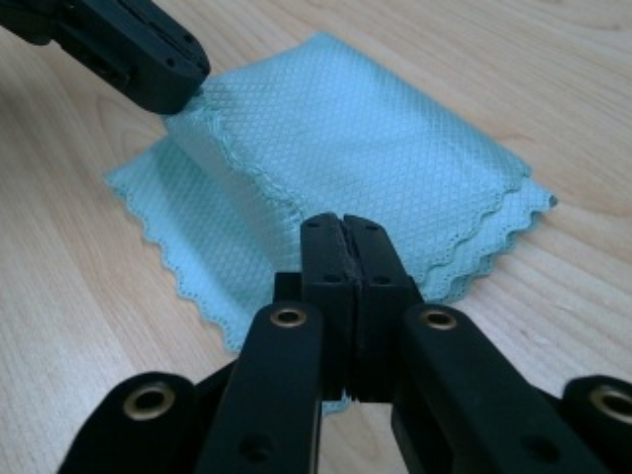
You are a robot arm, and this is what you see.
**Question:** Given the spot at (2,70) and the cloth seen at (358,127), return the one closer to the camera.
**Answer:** the cloth seen at (358,127)

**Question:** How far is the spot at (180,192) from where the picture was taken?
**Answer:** about 0.171 m

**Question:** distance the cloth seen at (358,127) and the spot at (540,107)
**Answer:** about 0.087 m

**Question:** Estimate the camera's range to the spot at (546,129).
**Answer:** about 0.185 m

